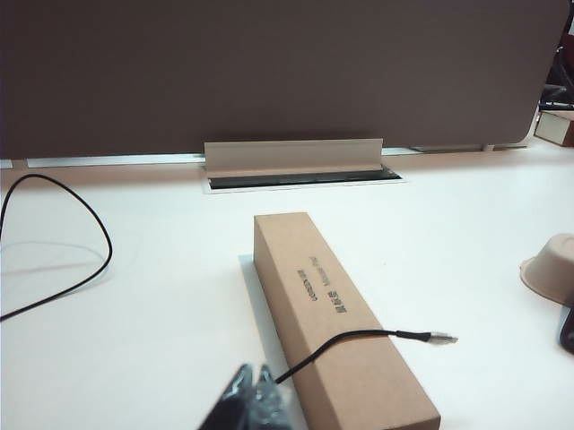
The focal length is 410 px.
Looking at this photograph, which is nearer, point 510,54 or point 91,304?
point 91,304

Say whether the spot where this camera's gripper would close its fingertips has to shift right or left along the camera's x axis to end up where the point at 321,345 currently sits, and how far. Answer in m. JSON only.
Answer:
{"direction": "right", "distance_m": 0.029}

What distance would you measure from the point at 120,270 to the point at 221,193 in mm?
255

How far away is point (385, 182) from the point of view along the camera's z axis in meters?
0.797

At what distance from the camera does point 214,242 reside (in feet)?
1.820

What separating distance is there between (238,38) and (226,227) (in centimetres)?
34.8

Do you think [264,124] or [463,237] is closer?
[463,237]

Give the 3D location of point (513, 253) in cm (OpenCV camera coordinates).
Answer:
(31.0, 5.2, 58.0)

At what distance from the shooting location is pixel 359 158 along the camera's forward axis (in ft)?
2.853

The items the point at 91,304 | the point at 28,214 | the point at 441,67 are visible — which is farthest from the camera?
the point at 441,67

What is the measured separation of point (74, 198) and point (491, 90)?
87.0cm

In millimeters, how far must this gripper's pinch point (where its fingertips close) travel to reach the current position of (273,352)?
303

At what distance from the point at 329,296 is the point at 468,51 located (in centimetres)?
72.2

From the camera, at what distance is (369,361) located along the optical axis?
293 mm

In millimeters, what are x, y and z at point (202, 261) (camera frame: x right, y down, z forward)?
(-116, 57, 512)

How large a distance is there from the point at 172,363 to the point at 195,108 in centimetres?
52.0

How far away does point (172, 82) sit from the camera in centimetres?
72.3

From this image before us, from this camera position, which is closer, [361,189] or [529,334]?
[529,334]

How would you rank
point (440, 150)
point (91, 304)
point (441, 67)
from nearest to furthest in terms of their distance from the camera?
point (91, 304), point (441, 67), point (440, 150)

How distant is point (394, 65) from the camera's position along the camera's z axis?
0.818m

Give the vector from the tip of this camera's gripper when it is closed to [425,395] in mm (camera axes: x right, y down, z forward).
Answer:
(95, 80, 174)

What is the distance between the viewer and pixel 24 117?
2.275ft

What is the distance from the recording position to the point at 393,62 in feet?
2.671

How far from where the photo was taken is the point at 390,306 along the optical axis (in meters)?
0.457

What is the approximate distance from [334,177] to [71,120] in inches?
19.06

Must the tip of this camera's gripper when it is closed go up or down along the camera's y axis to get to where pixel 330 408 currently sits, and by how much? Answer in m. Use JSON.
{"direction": "down", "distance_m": 0.085}

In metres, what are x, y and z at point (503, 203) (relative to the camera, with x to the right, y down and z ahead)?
(0.375, -0.022, 0.735)
